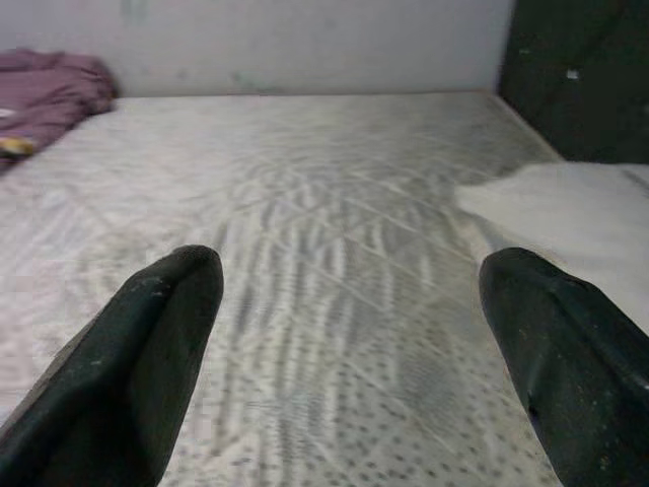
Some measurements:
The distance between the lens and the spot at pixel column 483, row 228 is 22 in.
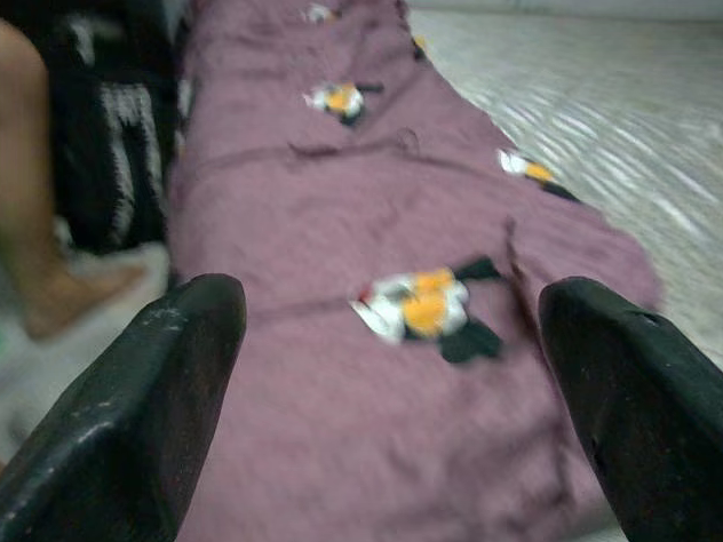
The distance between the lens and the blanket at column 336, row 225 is 18 in.
